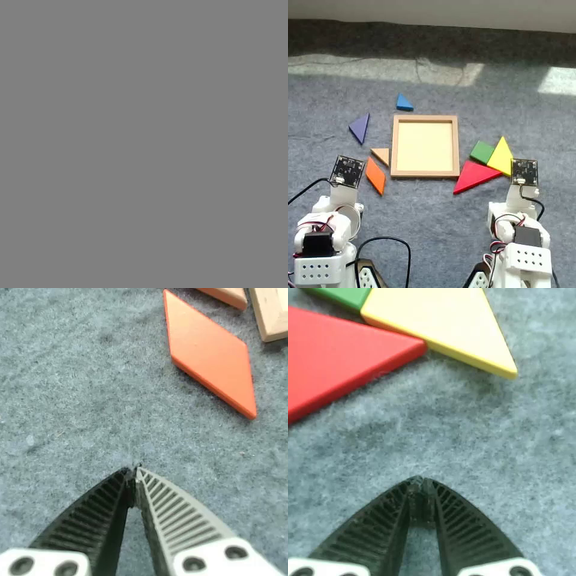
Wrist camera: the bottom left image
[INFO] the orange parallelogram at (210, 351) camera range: 12cm
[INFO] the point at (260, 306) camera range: 12cm
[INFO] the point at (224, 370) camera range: 12cm
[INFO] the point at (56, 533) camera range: 9cm
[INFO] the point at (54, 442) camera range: 15cm
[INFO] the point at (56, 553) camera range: 7cm
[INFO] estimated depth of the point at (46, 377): 15cm
